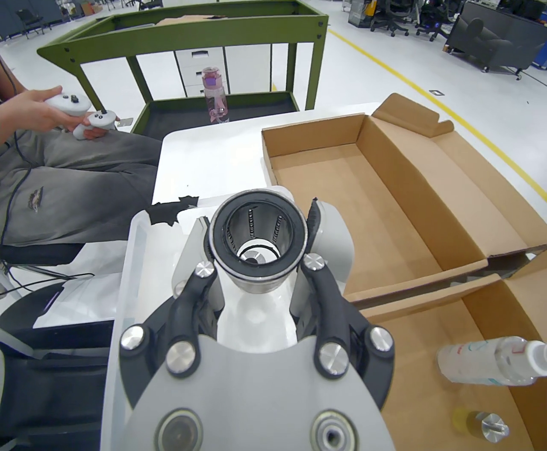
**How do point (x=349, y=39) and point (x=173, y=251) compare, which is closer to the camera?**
Point (x=173, y=251)

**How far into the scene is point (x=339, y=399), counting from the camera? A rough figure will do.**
0.05 m

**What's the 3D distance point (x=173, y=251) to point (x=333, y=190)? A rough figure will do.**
0.29 m

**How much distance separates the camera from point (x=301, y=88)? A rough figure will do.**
1.94 m

